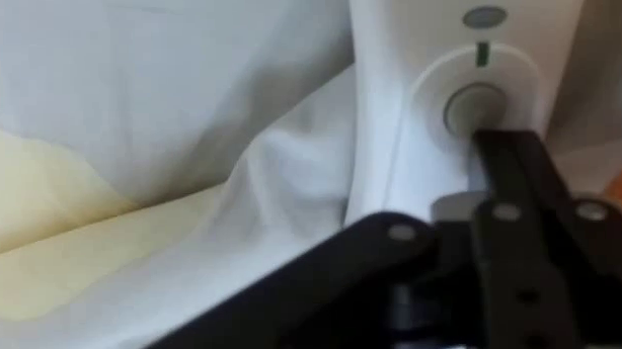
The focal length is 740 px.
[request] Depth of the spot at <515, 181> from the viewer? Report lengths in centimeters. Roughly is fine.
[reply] 14 cm
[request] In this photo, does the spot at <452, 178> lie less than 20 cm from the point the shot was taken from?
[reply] Yep
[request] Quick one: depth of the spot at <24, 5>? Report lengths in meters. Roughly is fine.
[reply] 0.22 m
